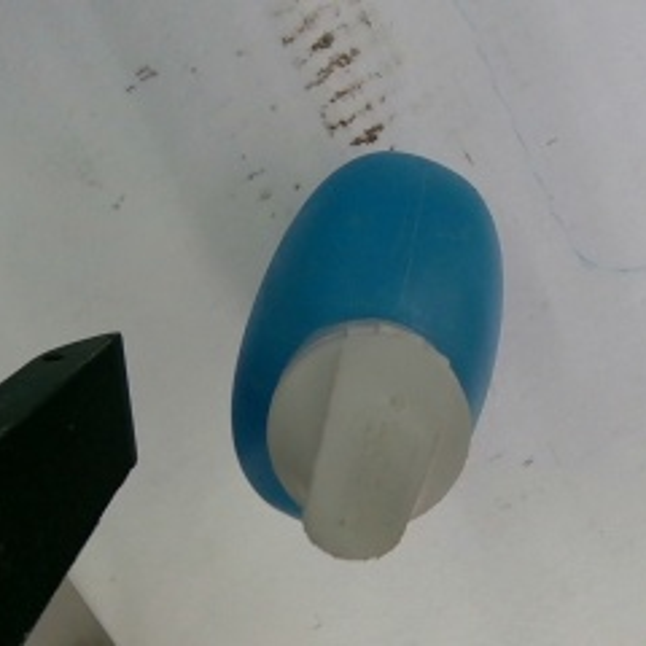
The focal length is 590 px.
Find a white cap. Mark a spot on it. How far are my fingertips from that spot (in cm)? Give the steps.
Where the fingertips would meet: pixel (395, 356), depth ~ 11.2 cm
White cap: pixel (372, 418), depth ~ 8.2 cm
Forward = object depth - fingertip depth = 8.2 - 11.2 = -3.0 cm
Right of the fingertips ~ -0.5 cm
Down from the fingertips ~ 0.7 cm
Distance = sqrt(forward**2 + right**2 + down**2) = sqrt((-3.0)**2 + (-0.5)**2 + 0.7**2) = 3.1 cm
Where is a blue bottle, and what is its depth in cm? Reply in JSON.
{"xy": [367, 353], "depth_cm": 8.7}
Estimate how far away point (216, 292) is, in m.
0.28
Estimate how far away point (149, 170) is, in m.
0.27
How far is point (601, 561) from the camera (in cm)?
30.3
